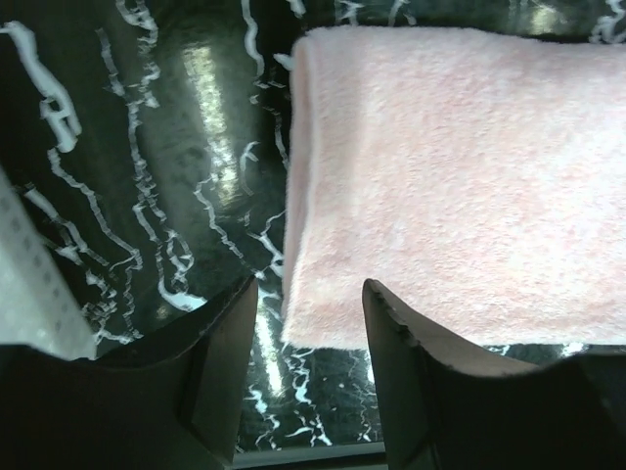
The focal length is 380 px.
gap fingertips the pink terry towel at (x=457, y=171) = 86 millimetres
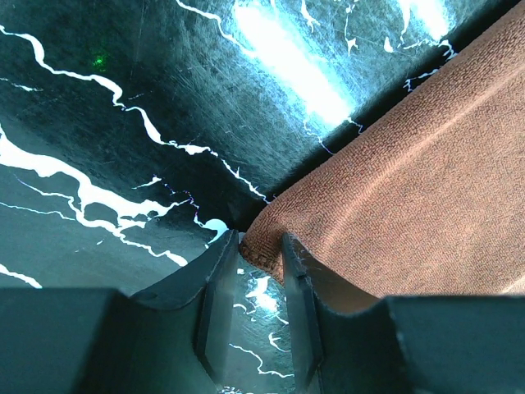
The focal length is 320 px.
gap fingertips the brown towel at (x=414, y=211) = 85 millimetres
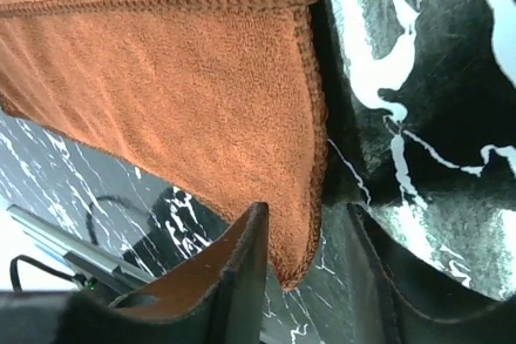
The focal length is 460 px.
gap fingertips the brown towel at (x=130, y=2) = 90 millimetres
